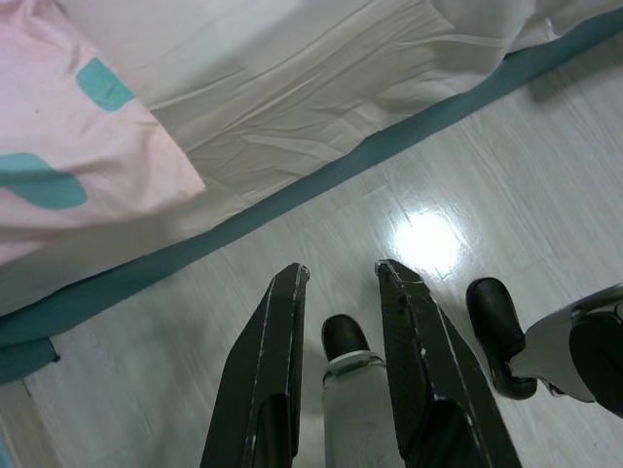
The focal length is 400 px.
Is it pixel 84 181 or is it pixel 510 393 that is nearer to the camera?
pixel 84 181

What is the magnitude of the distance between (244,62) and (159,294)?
0.517m

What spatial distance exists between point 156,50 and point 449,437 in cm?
32.7

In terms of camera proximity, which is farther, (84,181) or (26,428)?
(26,428)

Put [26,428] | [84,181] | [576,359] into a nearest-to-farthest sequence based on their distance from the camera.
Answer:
[84,181], [576,359], [26,428]

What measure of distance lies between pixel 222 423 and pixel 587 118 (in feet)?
2.803

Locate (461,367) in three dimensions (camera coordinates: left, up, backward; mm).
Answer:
(-27, -25, -72)

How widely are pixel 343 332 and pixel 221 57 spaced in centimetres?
46.9

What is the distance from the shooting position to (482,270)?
68.5cm

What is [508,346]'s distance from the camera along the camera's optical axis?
0.611 metres

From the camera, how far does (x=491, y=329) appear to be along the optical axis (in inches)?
24.86

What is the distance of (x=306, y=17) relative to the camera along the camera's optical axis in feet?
1.006

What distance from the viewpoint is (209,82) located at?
31.2 centimetres

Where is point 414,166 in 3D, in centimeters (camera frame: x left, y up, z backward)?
(-17.8, 11.7, -70.8)

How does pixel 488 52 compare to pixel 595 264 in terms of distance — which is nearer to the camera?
pixel 488 52

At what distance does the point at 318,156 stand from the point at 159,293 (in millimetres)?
420

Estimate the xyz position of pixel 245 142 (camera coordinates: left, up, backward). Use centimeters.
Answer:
(6.7, 8.6, -38.6)

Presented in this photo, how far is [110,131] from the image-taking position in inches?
9.43

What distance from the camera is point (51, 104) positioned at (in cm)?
23.6

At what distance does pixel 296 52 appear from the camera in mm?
320

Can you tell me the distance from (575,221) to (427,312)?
0.751 metres

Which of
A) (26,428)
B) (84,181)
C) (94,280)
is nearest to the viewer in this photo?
(84,181)

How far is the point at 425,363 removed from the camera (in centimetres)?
7.2
